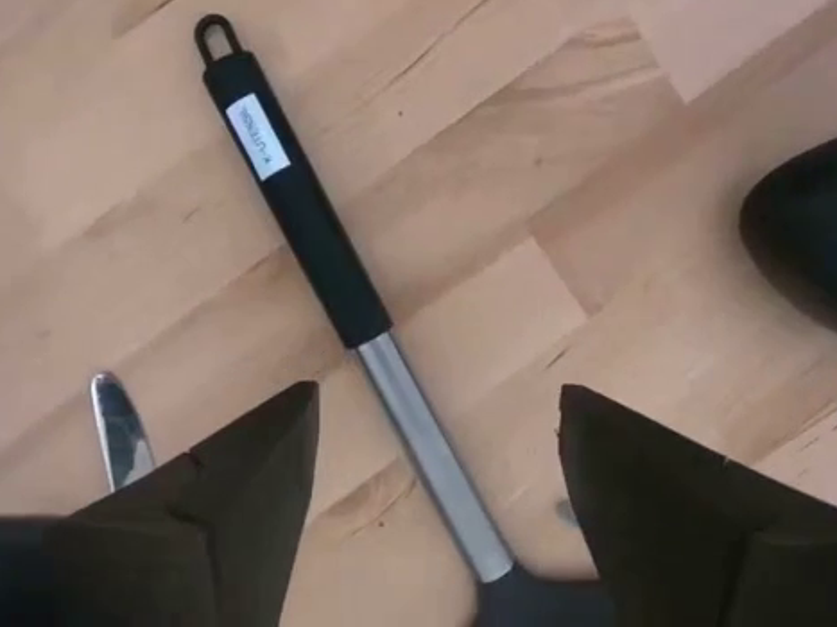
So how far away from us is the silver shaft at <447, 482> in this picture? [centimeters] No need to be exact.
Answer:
That's 22 cm.
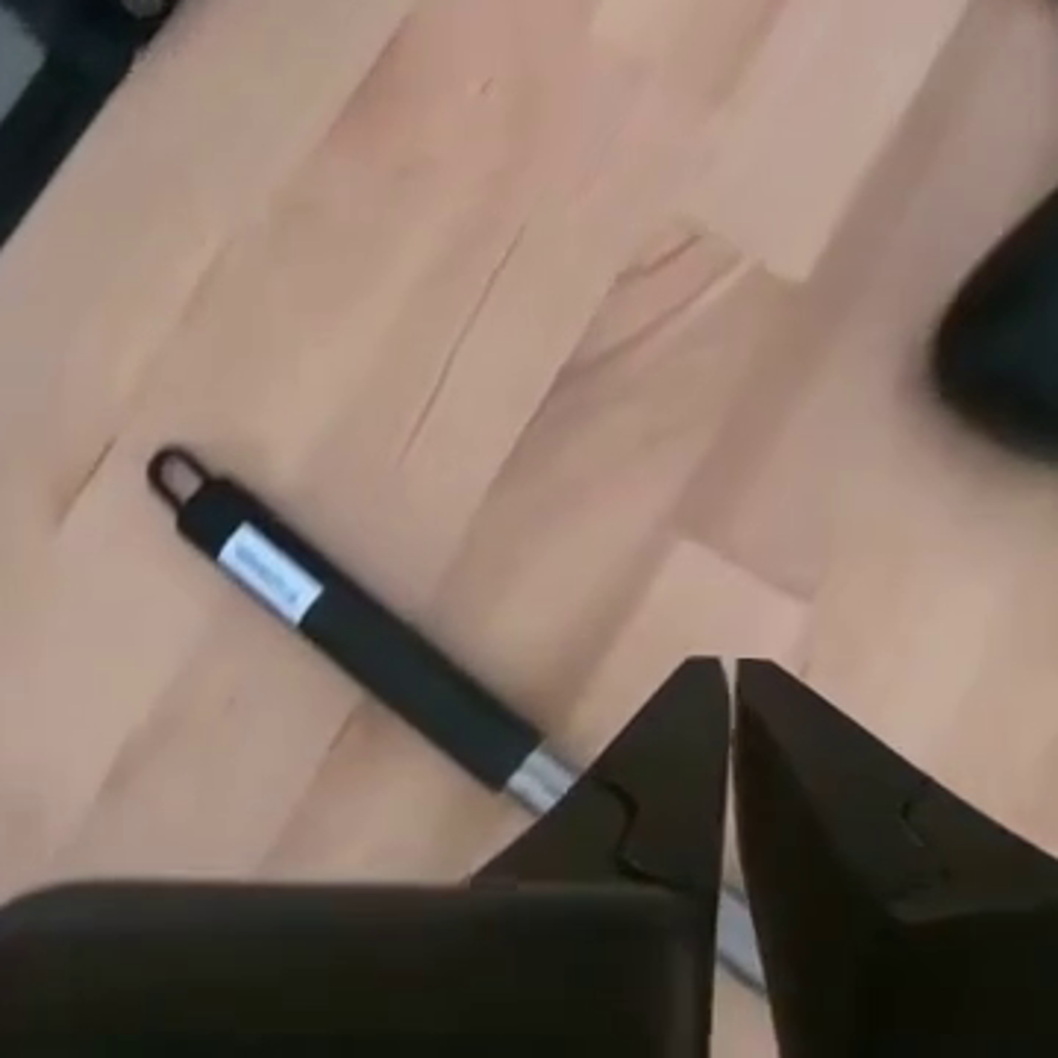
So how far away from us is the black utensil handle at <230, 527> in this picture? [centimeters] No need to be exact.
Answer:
That's 24 cm.
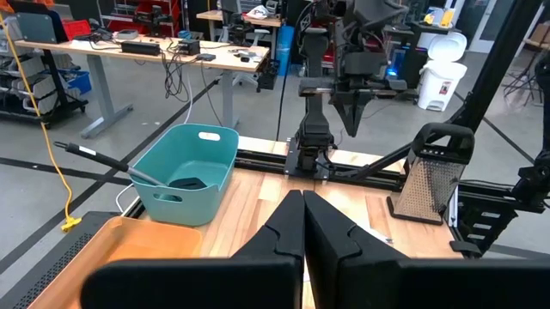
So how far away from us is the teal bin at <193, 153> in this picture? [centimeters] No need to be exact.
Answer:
That's 80 cm.
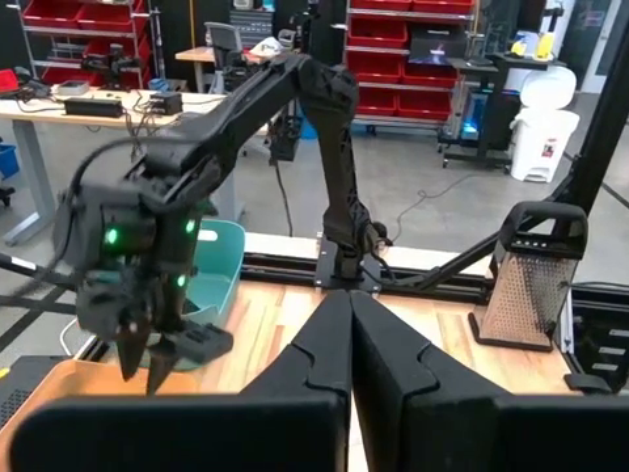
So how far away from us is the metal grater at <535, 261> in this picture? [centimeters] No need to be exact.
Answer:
That's 64 cm.
